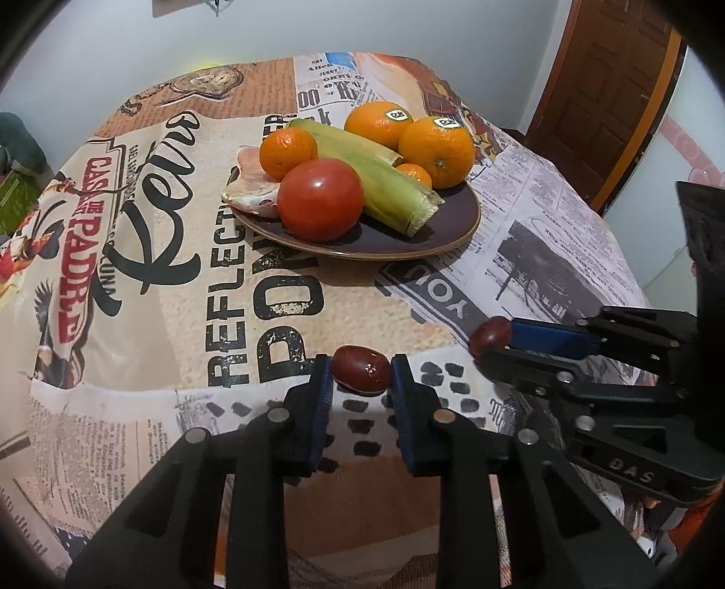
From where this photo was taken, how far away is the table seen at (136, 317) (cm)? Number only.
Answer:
13
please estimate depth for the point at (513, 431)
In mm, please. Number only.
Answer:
115
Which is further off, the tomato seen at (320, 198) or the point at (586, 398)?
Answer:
tomato seen at (320, 198)
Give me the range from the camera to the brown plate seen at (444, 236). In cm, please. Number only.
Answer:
17
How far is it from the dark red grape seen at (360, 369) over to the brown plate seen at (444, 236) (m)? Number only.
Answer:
0.10
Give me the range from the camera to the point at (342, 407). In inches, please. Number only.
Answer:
5
